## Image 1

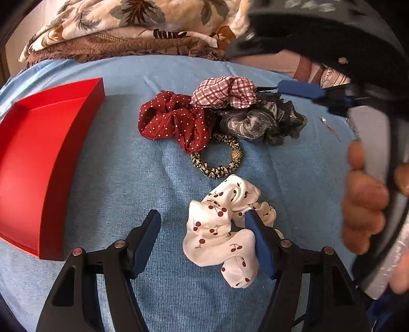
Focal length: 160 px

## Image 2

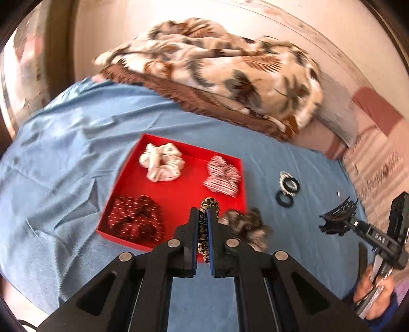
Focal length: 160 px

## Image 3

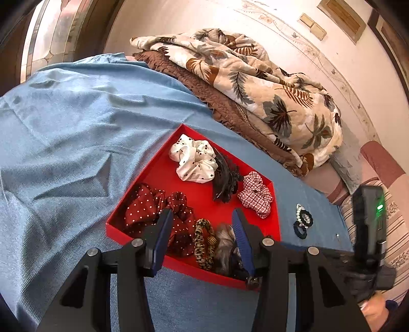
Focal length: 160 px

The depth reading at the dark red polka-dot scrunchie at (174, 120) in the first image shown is 5.9 in.
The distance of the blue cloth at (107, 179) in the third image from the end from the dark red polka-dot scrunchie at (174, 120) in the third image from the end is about 3.5 in.
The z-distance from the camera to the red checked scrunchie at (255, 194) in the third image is 10.5 in.
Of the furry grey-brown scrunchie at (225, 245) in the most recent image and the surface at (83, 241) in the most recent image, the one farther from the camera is the furry grey-brown scrunchie at (225, 245) in the most recent image.
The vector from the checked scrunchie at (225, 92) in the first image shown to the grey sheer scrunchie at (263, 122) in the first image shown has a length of 2.0 in.
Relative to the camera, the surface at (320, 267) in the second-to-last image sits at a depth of 9.8 in.
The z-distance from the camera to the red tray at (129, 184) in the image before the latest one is 10.8 in.
